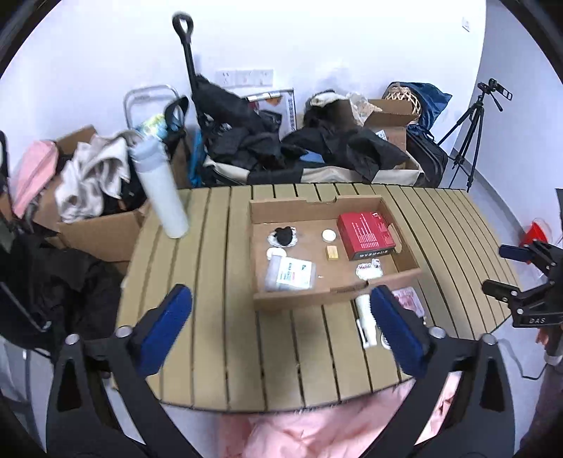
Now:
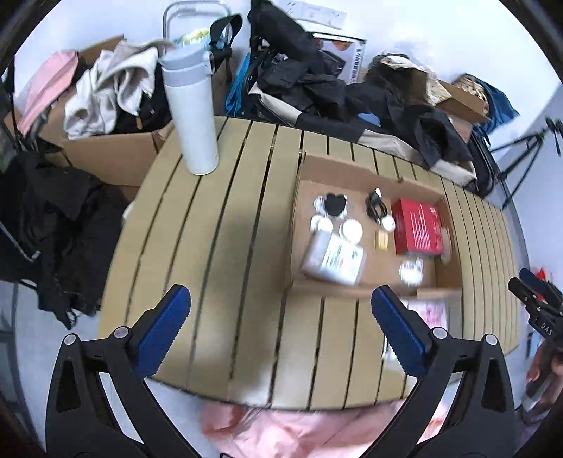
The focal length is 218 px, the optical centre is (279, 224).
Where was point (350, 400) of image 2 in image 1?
[344, 393]
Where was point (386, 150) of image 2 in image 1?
[327, 180]
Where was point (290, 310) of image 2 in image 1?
[264, 327]
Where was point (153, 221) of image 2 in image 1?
[147, 278]
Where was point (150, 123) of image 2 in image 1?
[132, 204]
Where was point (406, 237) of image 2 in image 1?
[351, 243]
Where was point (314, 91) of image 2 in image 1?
[256, 150]
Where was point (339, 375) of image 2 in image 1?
[323, 371]
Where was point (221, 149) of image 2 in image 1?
[190, 216]
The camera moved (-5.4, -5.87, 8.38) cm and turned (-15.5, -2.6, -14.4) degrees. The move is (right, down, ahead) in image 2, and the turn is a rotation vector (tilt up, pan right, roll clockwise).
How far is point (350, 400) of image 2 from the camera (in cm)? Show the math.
Match in image 1: (344, 393)
Lens distortion: too large to triangulate
Depth by eye ≈ 24.1 cm
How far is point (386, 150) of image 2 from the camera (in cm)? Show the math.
Match in image 1: (327, 180)
Lens distortion: too large to triangulate
Depth by eye ≈ 47.9 cm
